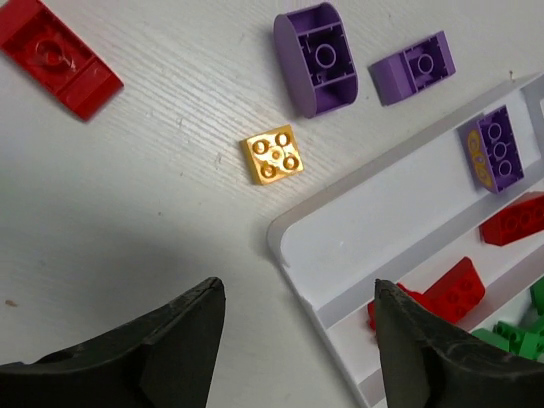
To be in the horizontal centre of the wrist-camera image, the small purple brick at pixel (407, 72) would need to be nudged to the left.
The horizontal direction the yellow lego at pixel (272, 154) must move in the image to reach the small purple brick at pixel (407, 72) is right.
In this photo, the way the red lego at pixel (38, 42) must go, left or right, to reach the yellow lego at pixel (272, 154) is right.
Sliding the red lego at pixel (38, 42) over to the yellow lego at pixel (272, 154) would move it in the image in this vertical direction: down.
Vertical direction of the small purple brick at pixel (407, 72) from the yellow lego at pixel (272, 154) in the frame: up
